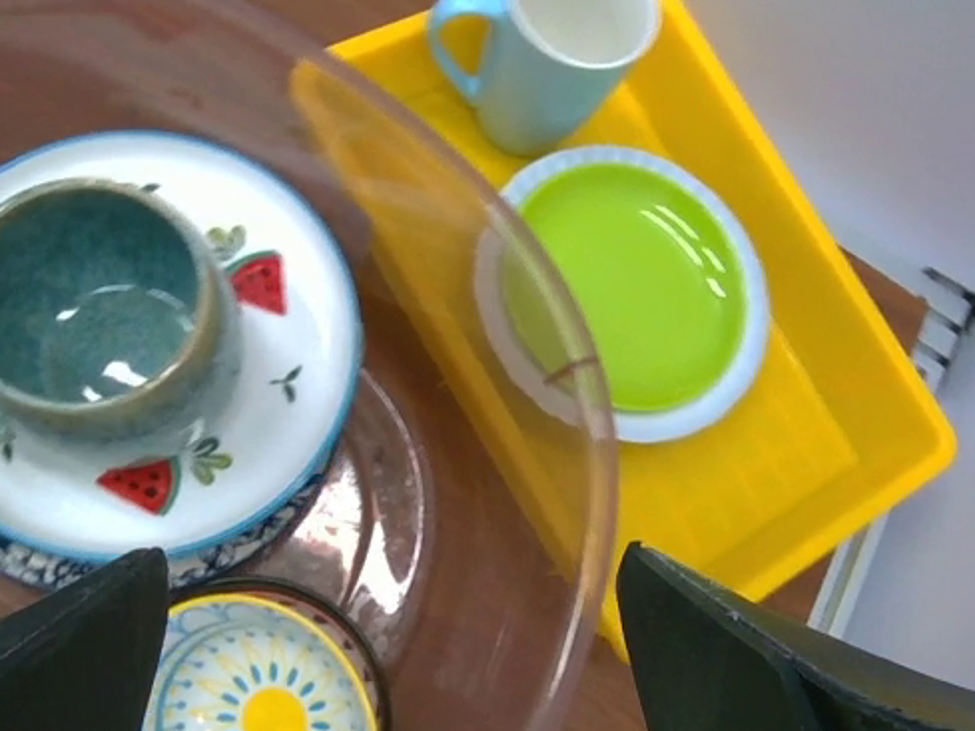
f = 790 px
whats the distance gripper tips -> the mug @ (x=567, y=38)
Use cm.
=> 36.5 cm.
